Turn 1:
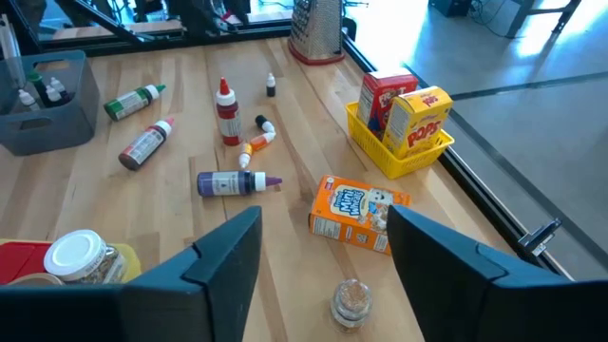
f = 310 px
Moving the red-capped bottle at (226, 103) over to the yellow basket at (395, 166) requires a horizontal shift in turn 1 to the right.
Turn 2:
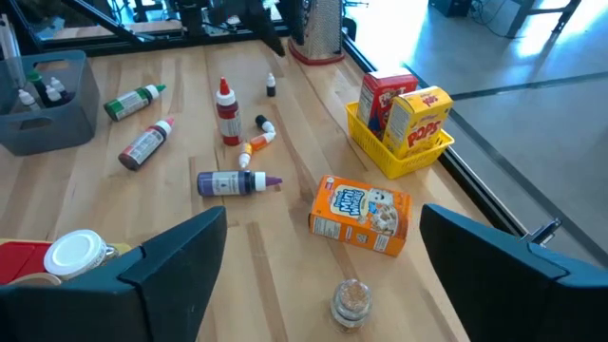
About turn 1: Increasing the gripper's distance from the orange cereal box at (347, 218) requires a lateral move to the left.
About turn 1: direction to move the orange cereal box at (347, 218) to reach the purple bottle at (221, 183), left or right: left
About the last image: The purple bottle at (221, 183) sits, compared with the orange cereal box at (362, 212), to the left in the photo.
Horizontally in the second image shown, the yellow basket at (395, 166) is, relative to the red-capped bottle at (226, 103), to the right.
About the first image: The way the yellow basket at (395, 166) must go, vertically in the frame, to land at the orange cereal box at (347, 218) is down.
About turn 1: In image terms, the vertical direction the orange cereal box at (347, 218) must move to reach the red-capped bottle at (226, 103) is up.
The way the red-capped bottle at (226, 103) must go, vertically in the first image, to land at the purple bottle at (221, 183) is down.
